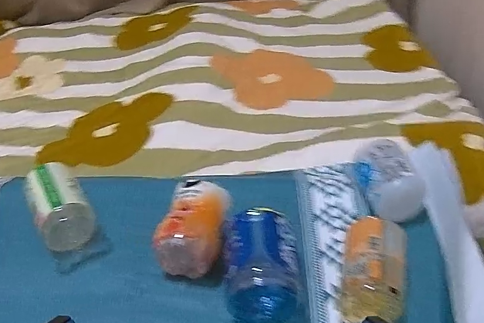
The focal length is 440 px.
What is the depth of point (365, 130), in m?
0.703
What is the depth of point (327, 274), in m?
0.409
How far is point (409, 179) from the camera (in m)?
0.411
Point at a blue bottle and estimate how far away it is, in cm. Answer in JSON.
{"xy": [261, 281], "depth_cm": 34.6}
